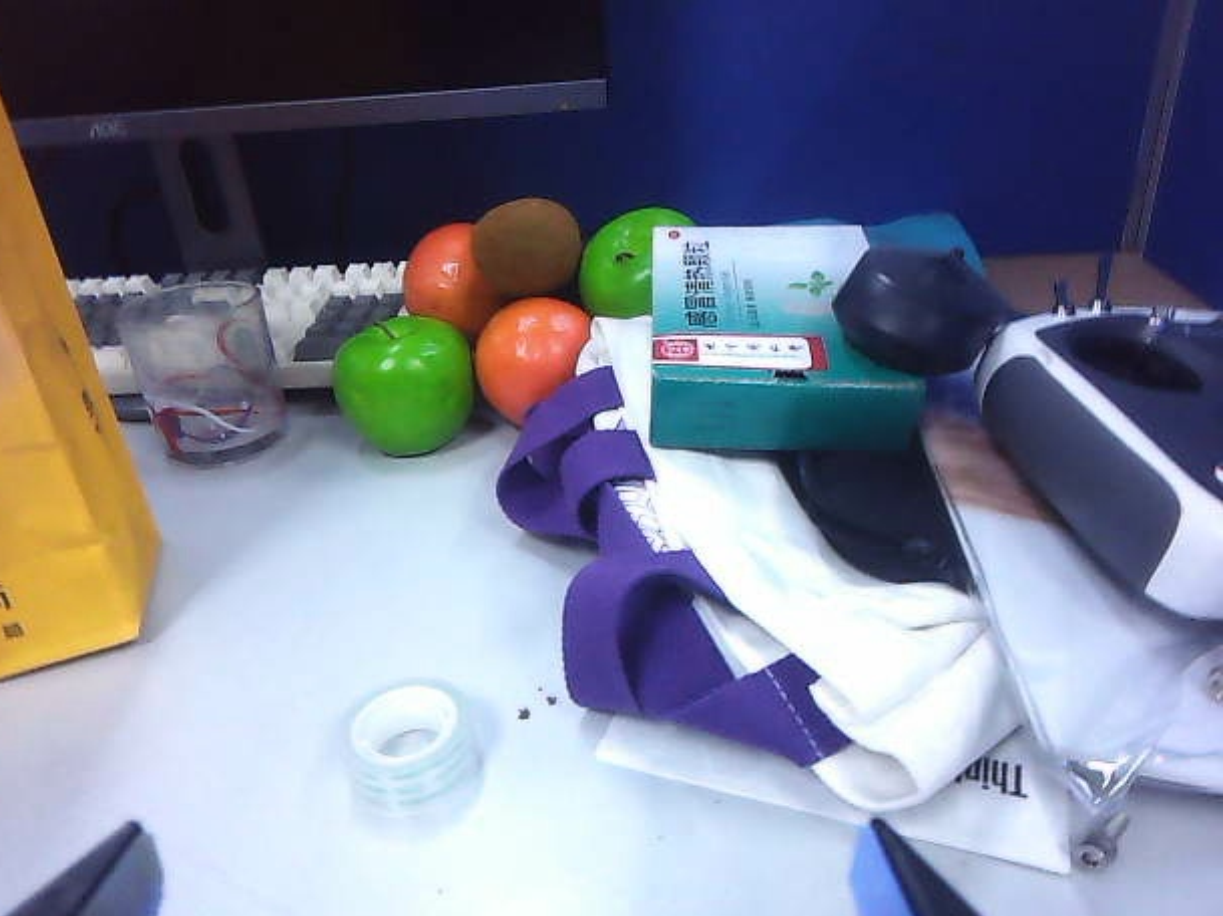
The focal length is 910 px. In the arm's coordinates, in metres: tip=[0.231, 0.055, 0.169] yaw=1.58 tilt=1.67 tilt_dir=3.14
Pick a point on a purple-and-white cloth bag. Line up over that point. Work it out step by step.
Purple-and-white cloth bag: pixel (742, 605)
Going straight down, the gripper lands: below the image
Gap right in the image ≈ 0.047 m
Gap up in the image ≈ 0.190 m
Image right, in the arm's axes = (cos(yaw), sin(yaw)) = (cos(1.58), sin(1.58)) = (-0.009, 1.000)
Image up, in the arm's axes = (-sin(yaw), cos(yaw)) = (-1.000, -0.009)
Move = gap right × image right + gap up × image up = 0.047 × (-0.009, 1.000) + 0.190 × (-1.000, -0.009) = (-0.190, 0.045) m
Target = tip + move = (0.231, 0.055) + (-0.190, 0.045) = (0.041, 0.100) m
Length of the move = √((-0.190)² + 0.045²) = 0.195 m
Lined up before the move (within 0.02 m)? 0.195 ≥ 0.02, so no
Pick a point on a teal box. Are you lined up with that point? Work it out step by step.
Teal box: pixel (762, 332)
Going straight down, the gripper lands: below the image
Gap right in the image ≈ 0.072 m
Gap up in the image ≈ 0.306 m
Image right, in the arm's axes = (cos(yaw), sin(yaw)) = (cos(1.58), sin(1.58)) = (-0.009, 1.000)
Image up, in the arm's axes = (-sin(yaw), cos(yaw)) = (-1.000, -0.009)
Move = gap right × image right + gap up × image up = 0.072 × (-0.009, 1.000) + 0.306 × (-1.000, -0.009) = (-0.307, 0.069) m
Target = tip + move = (0.231, 0.055) + (-0.307, 0.069) = (-0.076, 0.124) m
Length of the move = √((-0.307)² + 0.069²) = 0.315 m
Lined up (within 0.02 m)? 0.315 ≥ 0.02, so no
